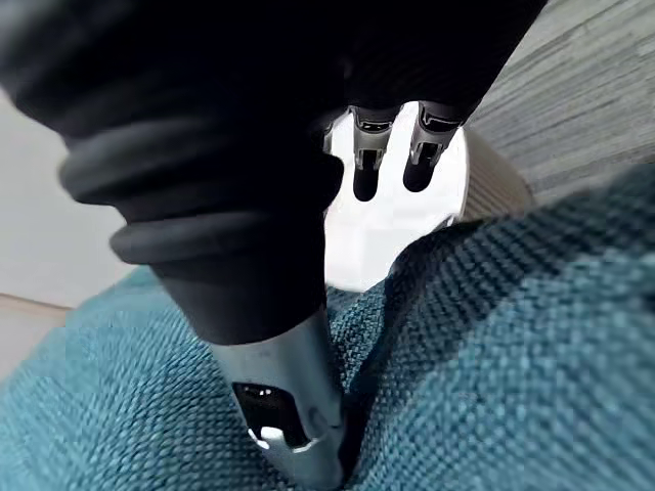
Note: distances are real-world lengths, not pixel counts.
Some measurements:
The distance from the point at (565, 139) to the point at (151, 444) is 82.9 cm.
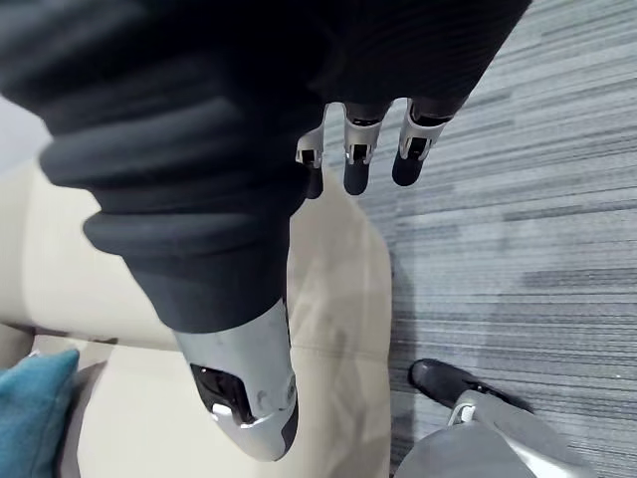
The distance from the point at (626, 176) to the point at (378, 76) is 74.2 cm.
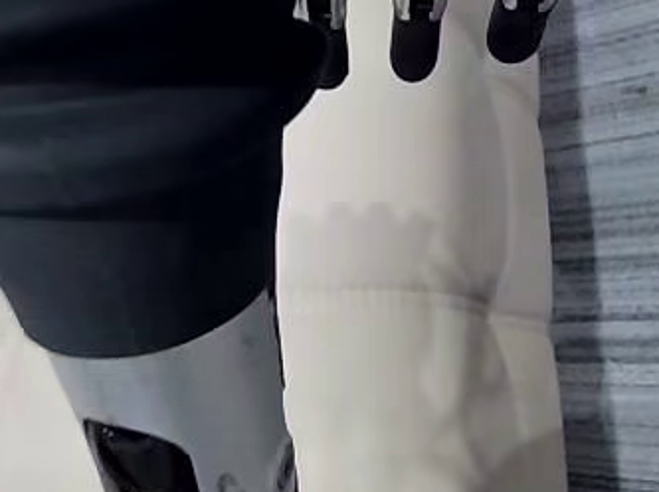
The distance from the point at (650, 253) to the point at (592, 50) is 23.9 cm.
